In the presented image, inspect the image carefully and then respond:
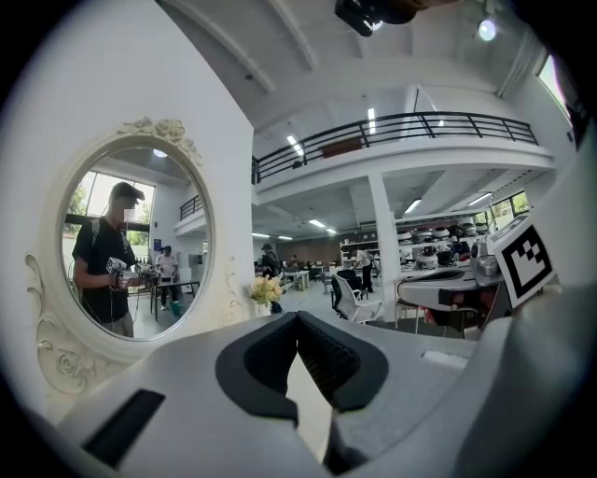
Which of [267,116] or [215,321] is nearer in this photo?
[215,321]

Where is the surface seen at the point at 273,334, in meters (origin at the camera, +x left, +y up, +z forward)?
(0.014, -0.058, 0.074)

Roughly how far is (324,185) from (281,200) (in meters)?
0.977

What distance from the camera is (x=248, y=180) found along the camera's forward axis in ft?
2.344

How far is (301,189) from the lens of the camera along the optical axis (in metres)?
2.583

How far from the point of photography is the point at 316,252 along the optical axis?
17.583 ft

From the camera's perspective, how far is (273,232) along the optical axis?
186.08 inches

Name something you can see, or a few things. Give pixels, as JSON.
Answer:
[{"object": "mirror", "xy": [131, 252]}]

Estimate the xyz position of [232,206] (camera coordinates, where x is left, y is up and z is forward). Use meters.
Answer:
(0.283, 0.139, 0.570)

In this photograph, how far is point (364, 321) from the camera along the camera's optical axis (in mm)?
1357

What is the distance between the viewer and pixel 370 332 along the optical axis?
6.6 cm

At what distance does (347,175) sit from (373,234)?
10.919ft

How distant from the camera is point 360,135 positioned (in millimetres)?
2331

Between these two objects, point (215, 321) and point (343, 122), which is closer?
point (215, 321)

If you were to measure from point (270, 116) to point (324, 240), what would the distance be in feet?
14.823

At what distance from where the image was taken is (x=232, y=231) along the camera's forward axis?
0.556 metres

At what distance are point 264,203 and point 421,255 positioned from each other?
3.160 metres

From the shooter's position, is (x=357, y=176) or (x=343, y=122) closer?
(x=357, y=176)
